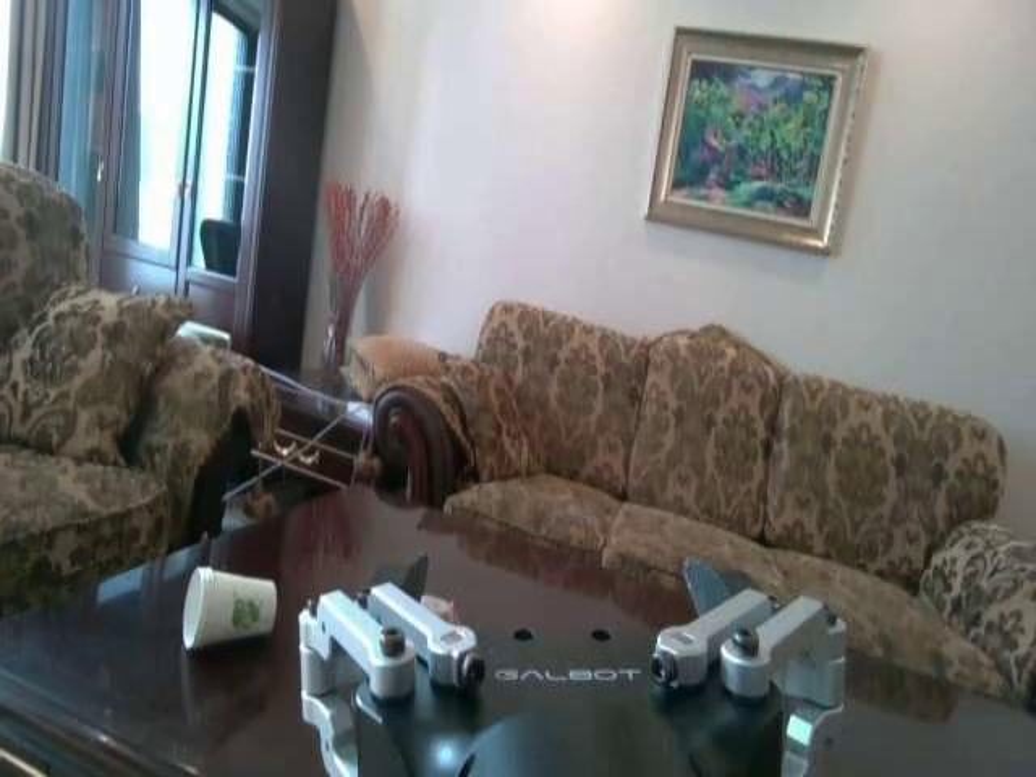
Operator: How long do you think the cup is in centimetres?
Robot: 11.1 centimeters
